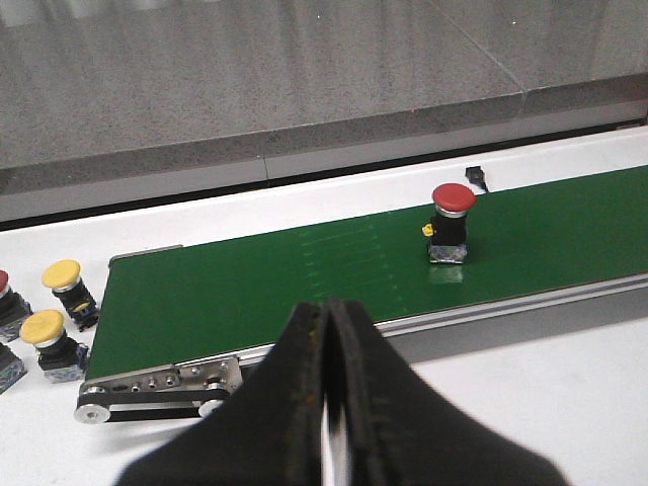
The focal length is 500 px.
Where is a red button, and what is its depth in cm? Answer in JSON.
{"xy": [453, 196], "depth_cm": 45.9}
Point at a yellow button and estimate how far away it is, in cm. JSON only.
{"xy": [64, 272], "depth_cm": 51.5}
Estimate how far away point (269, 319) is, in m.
0.453
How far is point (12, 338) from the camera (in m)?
0.546
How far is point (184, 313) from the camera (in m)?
0.468
